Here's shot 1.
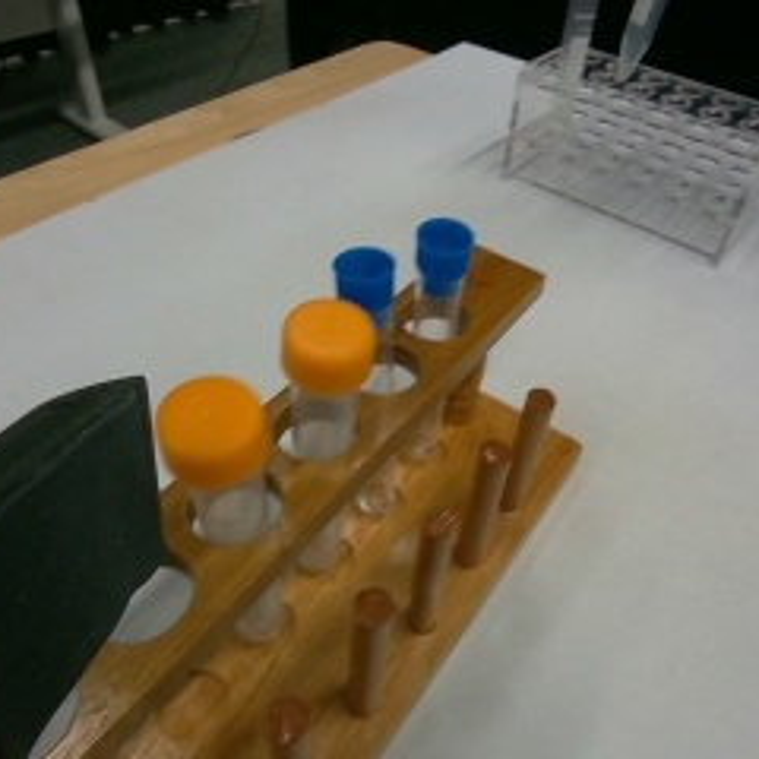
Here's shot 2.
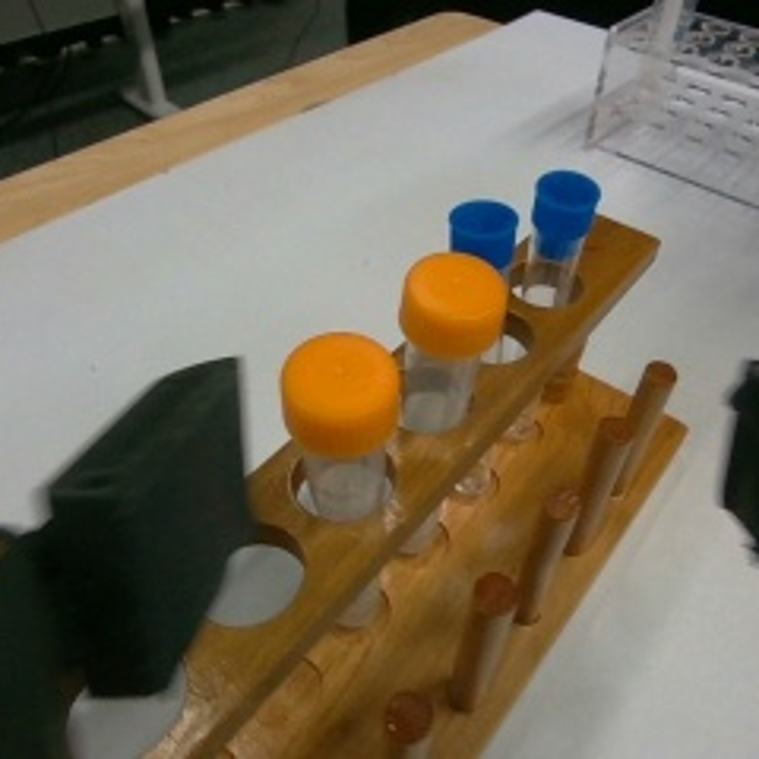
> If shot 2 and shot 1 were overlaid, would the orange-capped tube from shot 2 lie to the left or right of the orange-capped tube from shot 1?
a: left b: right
b
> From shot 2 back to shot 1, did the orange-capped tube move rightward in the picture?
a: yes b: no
b
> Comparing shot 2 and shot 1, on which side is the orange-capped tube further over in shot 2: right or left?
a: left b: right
b
